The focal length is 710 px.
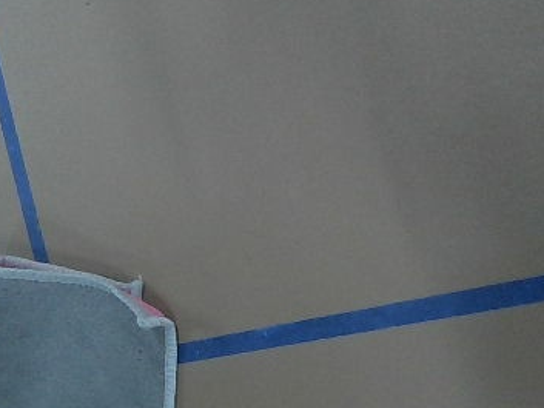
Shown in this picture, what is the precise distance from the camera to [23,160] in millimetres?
393

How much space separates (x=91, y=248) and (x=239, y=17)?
14.6 cm

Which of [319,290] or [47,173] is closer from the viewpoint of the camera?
[319,290]

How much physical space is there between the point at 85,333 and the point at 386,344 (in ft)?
0.538

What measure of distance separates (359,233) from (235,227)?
0.202ft

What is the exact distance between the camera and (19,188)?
1.300 feet

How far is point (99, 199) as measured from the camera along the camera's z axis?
0.372m

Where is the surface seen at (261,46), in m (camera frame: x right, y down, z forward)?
(-0.005, -0.073, 0.327)

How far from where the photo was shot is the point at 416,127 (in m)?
0.300

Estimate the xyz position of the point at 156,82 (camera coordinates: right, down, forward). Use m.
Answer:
(-0.058, -0.061, 0.352)

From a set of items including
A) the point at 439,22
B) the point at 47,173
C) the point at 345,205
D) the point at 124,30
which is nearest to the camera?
the point at 439,22

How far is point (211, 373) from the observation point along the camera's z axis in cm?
35.1

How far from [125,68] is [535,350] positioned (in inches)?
9.06

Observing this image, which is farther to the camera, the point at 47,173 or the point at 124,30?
the point at 47,173

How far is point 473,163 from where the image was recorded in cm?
29.1

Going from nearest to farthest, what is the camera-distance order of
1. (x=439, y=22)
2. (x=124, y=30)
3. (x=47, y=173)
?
(x=439, y=22) < (x=124, y=30) < (x=47, y=173)

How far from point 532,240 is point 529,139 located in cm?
4.0

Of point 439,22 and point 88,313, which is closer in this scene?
point 439,22

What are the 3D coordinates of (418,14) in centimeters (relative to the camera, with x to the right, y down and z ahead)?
(6.1, -7.9, 29.6)

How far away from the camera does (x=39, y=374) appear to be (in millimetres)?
396

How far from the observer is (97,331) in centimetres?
37.7

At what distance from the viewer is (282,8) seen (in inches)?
12.62

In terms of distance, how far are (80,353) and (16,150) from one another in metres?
0.119
